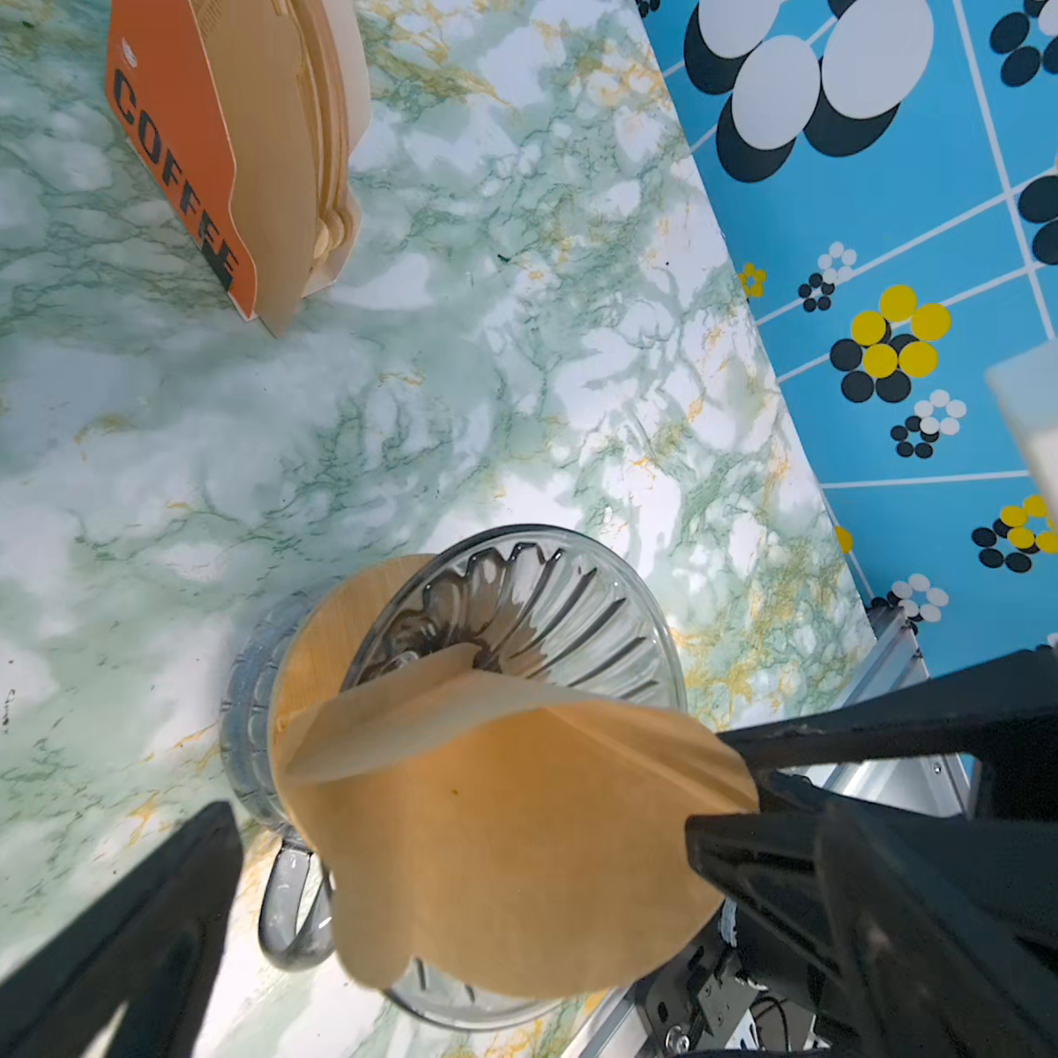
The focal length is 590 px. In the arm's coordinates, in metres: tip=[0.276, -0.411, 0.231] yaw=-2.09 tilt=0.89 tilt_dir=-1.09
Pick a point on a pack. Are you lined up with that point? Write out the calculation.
Pack: at (230, 155)
Going straight down, the gripper lands at: (258, 715)
Gap right in the picture ≈ -0.043 m
Gap up in the picture ≈ 0.196 m
Picture right, in the arm's axes = (cos(yaw), sin(yaw)) = (cos(-2.09), sin(-2.09)) = (-0.496, -0.868)
Picture up, in the arm's axes = (-sin(yaw), cos(yaw)) = (0.868, -0.496)
Move = gap right × picture right + gap up × picture up = -0.043 × (-0.496, -0.868) + 0.196 × (0.868, -0.496) = (0.191, -0.060) m
Target = tip + move = (0.276, -0.411) + (0.191, -0.060) = (0.467, -0.471) m
Length of the move = √(0.191² + (-0.060)²) = 0.200 m
Lined up (within 0.02 m)? 0.200 ≥ 0.02, so no
